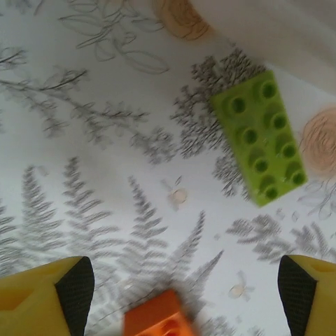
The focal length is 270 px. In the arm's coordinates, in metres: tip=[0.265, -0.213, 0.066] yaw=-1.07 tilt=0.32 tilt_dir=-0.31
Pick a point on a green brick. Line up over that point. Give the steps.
Green brick: pixel (258, 137)
Spot straight below the gripper: (161, 210)
Gap right in the image ~ 0.046 m
Gap up in the image ~ 0.039 m
Image right, in the arm's axes = (cos(yaw), sin(yaw)) = (cos(-1.07), sin(-1.07)) = (0.480, -0.877)
Image up, in the arm's axes = (-sin(yaw), cos(yaw)) = (0.877, 0.480)
Move = gap right * image right + gap up * image up = 0.046 * (0.480, -0.877) + 0.039 * (0.877, 0.480) = (0.056, -0.022) m
Goal = tip + move = (0.265, -0.213) + (0.056, -0.022) = (0.321, -0.235) m
Distance to move = sqrt(0.056**2 + (-0.022)**2) = 0.060 m
Already lined up (within 0.02 m)? 0.060 >= 0.02, so no
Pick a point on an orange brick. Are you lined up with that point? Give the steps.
Orange brick: pixel (157, 318)
Spot straight below the gripper: (161, 210)
Gap right in the image ~ -0.006 m
Gap up in the image ~ -0.053 m
Image right, in the arm's axes = (cos(yaw), sin(yaw)) = (cos(-1.07), sin(-1.07)) = (0.480, -0.877)
Image up, in the arm's axes = (-sin(yaw), cos(yaw)) = (0.877, 0.480)
Move = gap right * image right + gap up * image up = -0.006 * (0.480, -0.877) + (-0.053) * (0.877, 0.480) = (-0.049, -0.020) m
Goal = tip + move = (0.265, -0.213) + (-0.049, -0.020) = (0.216, -0.233) m
Distance to move = sqrt((-0.049)**2 + (-0.020)**2) = 0.053 m
Lined up (within 0.02 m)? 0.053 >= 0.02, so no
